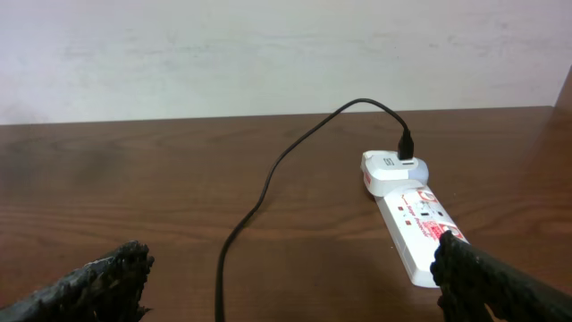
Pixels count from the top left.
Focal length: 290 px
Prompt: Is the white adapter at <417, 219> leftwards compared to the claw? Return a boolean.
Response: False

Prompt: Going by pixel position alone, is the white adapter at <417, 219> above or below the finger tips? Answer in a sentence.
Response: The white adapter at <417, 219> appears above the finger tips in the image.

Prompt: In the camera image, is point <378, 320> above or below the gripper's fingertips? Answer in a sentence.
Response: In the camera image, point <378, 320> is below the gripper's fingertips.

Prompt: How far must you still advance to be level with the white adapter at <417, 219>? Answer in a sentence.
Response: Along the tool axis, the white adapter at <417, 219> sits beyond the tool tip by 177 millimetres.

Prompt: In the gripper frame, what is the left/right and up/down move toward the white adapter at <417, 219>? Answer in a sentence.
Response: The in-plane displacement from the gripper axis to the white adapter at <417, 219> amounts to 139 millimetres to the right and 110 millimetres down.

